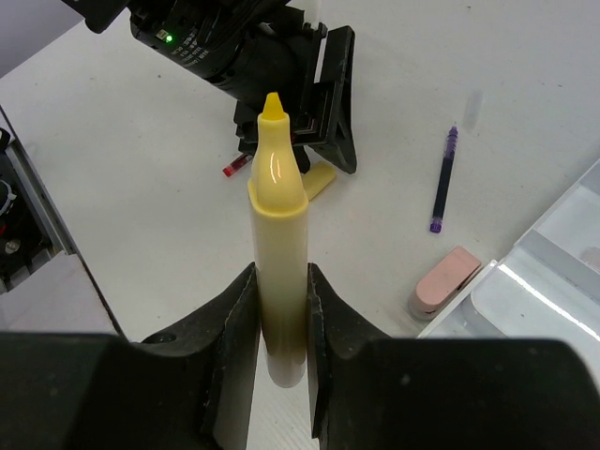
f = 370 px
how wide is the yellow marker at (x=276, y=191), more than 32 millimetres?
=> Nope
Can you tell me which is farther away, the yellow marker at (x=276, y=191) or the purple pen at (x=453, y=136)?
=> the purple pen
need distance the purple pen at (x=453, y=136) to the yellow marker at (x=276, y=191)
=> They're about 33 centimetres apart.
